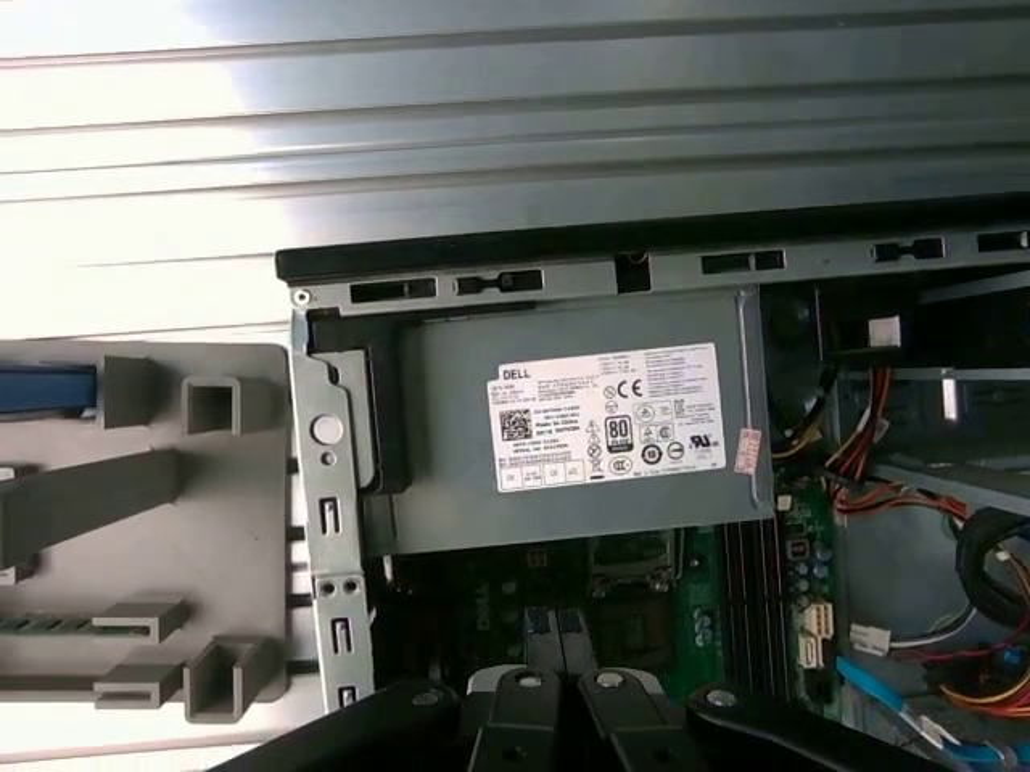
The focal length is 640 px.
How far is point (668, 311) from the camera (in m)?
0.213
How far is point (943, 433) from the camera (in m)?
0.364
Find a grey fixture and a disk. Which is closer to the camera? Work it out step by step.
Grey fixture: pixel (243, 484), depth: about 36.3 cm
Disk: pixel (41, 388), depth: about 28.6 cm
Compare the depths: 28.6 < 36.3
Answer: disk
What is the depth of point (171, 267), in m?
0.363
